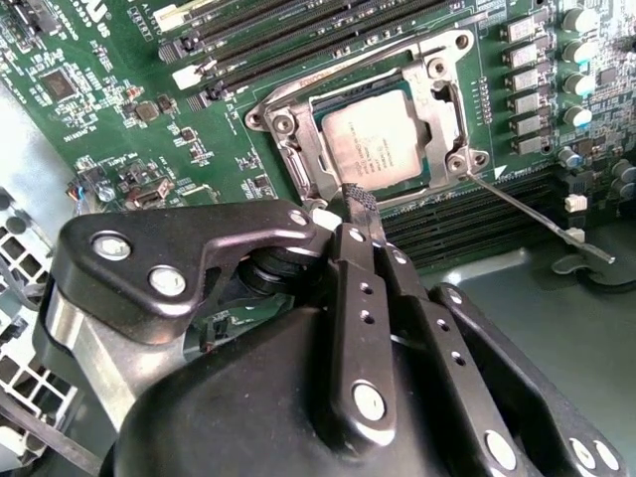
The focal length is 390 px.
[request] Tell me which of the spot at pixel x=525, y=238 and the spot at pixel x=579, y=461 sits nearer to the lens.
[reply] the spot at pixel x=579, y=461
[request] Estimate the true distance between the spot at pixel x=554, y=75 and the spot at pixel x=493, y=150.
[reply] 1.6 inches
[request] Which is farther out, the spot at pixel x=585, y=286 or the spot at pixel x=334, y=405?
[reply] the spot at pixel x=585, y=286
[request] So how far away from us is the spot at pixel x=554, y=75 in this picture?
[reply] 6.7 inches
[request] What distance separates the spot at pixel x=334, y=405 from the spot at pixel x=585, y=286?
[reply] 7.4 inches
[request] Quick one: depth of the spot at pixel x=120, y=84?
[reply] 6.7 inches
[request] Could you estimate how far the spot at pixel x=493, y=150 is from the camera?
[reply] 7.5 inches
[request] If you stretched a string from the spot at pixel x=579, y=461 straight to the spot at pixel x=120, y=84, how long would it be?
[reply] 7.9 inches
